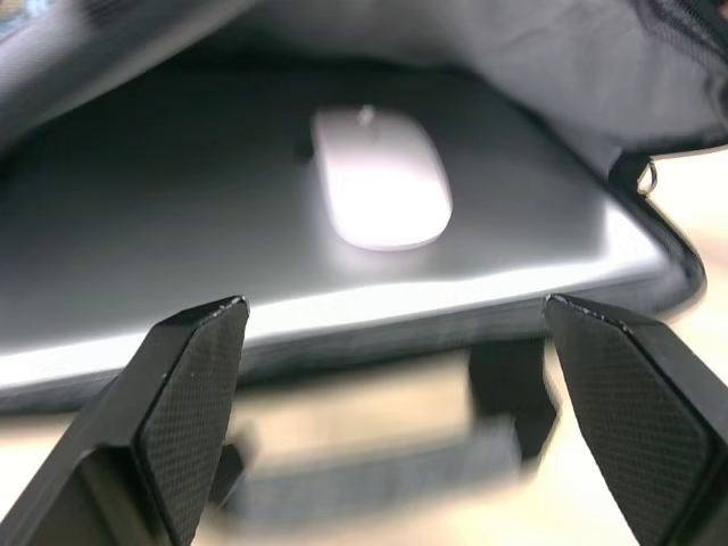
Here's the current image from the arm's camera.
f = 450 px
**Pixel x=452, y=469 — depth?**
0.159 m

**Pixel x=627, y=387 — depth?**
0.072 m

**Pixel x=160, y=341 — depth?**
0.071 m

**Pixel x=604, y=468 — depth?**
0.079 m

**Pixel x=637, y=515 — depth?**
0.069 m

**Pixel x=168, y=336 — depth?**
0.072 m

